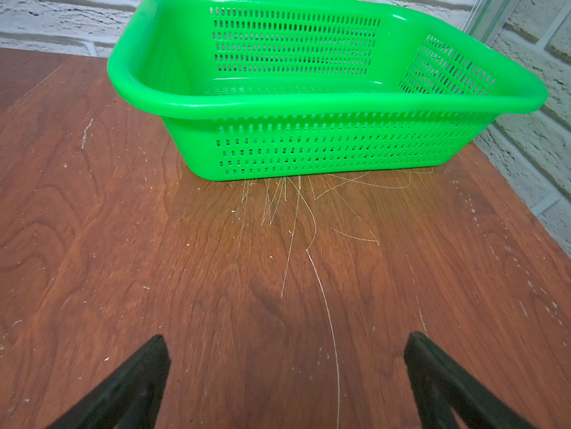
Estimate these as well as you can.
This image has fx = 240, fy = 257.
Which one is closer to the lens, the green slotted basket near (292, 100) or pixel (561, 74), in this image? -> the green slotted basket near (292, 100)
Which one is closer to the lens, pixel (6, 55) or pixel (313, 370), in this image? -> pixel (313, 370)
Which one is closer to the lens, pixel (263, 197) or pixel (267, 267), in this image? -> pixel (267, 267)
